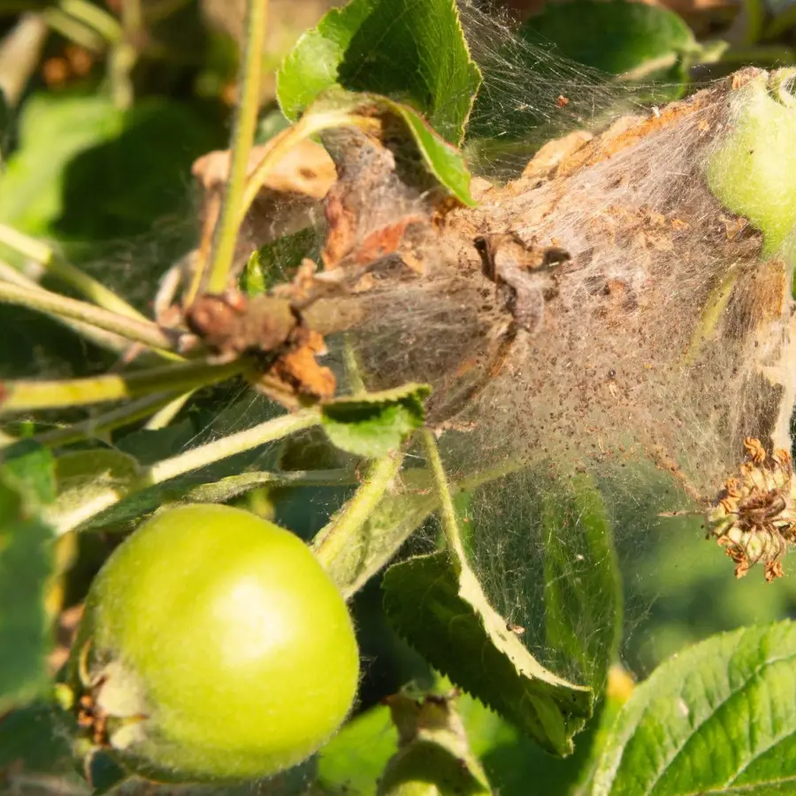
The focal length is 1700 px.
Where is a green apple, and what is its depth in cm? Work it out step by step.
Pixel: (216, 649)
Endpoints: (103, 567), (332, 734)
Span in the image = sqrt((332 - 103)^2 + (734 - 567)^2) = 283 px
True span: about 3.0 cm
Distance from the camera = focal length * true span / span in the image = 1700 * 3.0 / 283 = 18.0 cm
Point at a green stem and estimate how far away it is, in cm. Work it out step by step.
Pixel: (210, 458)
Endpoints: (55, 525), (318, 421)
Span in the image = sqrt((318 - 55)^2 + (525 - 421)^2) = 283 px
True span: about 3.4 cm
Distance from the camera = focal length * true span / span in the image = 1700 * 3.4 / 283 = 20.4 cm
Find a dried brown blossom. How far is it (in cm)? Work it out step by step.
Pixel: (761, 511)
Endpoints: (746, 572), (768, 449)
Span in the image = sqrt((768 - 746)^2 + (572 - 449)^2) = 125 px
True span: about 1.6 cm
Distance from the camera = focal length * true span / span in the image = 1700 * 1.6 / 125 = 21.8 cm
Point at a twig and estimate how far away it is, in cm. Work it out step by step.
Pixel: (111, 386)
Endpoints: (1, 404), (241, 370)
Span in the image = sqrt((241 - 1)^2 + (404 - 370)^2) = 242 px
True span: about 2.5 cm
Distance from the camera = focal length * true span / span in the image = 1700 * 2.5 / 242 = 17.6 cm
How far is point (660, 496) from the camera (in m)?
0.243
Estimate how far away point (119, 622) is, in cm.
17.9
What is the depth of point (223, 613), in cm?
17.8
